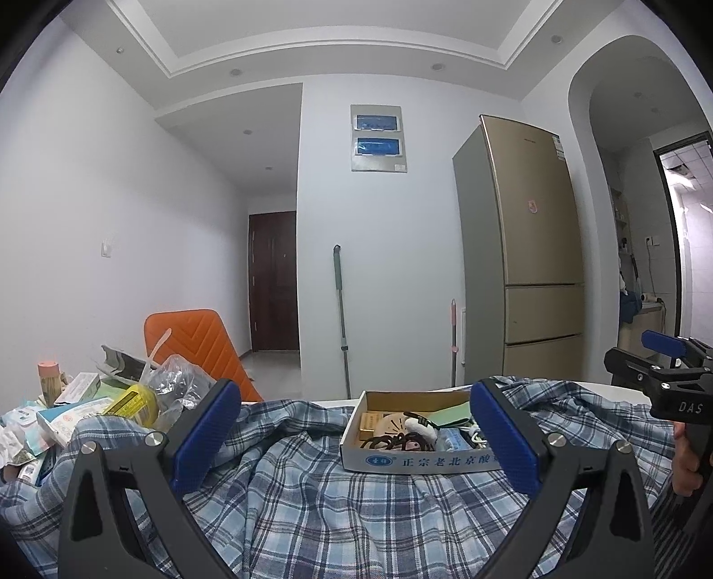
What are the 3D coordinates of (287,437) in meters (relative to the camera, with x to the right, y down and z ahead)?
(-0.097, 0.207, 0.340)

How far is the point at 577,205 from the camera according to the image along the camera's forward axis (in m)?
1.251

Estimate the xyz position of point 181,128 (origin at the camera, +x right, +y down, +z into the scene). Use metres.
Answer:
(-1.569, -1.472, 1.797)

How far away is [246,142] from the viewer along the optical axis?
2.373 m

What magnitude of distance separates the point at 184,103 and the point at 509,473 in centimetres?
253.7

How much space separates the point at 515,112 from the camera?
5.175ft

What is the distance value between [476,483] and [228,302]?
363.3 cm

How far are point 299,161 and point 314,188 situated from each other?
0.697 feet

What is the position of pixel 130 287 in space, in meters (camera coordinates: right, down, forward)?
(-1.617, -0.035, 1.493)

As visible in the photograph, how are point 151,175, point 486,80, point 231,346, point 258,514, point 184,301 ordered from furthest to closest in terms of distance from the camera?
point 184,301, point 151,175, point 486,80, point 231,346, point 258,514

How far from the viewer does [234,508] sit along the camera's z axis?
7.05 inches

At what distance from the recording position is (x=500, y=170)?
1.032 metres

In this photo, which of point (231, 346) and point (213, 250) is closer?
point (231, 346)

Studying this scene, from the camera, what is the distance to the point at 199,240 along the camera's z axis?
260.0 centimetres

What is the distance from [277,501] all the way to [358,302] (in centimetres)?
130.8

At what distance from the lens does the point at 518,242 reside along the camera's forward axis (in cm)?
103.5

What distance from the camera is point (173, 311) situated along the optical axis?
2.078 m

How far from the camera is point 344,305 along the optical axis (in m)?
1.515

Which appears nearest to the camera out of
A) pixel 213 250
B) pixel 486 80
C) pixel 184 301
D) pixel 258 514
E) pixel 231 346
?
pixel 258 514

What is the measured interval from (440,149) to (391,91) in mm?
559

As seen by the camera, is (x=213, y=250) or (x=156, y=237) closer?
(x=156, y=237)

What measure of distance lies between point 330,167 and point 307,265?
601 millimetres

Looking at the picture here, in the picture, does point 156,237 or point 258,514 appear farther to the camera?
point 156,237
